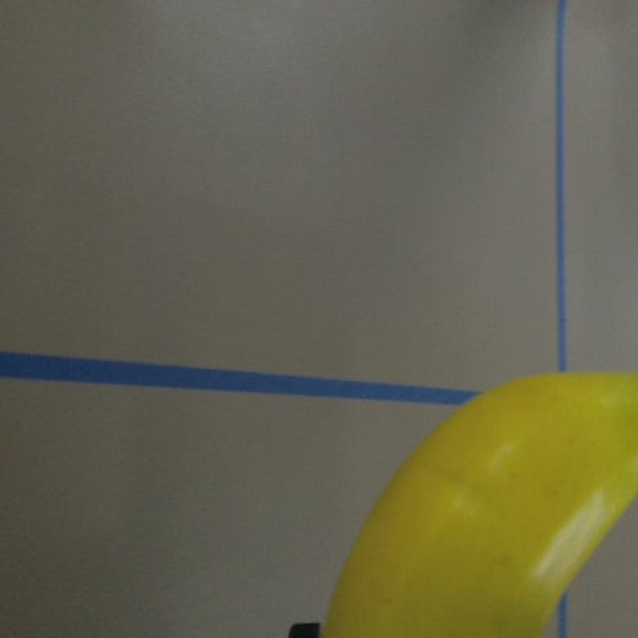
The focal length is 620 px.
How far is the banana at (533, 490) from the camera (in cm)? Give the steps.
Physical size ≈ 4.9 cm
Edges: (460, 408), (590, 553)
Apparent size = sqrt((590 - 460)^2 + (553 - 408)^2) = 195 px
Depth = focal length * physical size / apparent size = 620 * 4.9 / 195 = 15.6 cm
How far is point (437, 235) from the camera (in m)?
0.375
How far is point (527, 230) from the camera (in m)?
0.428
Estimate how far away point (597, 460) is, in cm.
15.9
